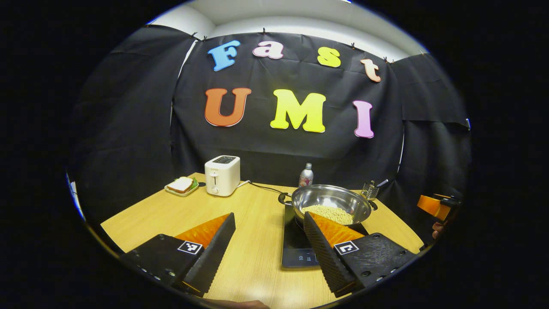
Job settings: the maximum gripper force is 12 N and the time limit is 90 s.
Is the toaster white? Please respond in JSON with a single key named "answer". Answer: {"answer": "yes"}
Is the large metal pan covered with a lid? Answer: No, it is not
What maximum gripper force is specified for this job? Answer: The maximum gripper force specified for this job is 12 N.
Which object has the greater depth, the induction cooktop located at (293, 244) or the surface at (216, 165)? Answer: the surface at (216, 165)
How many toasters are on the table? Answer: One toaster
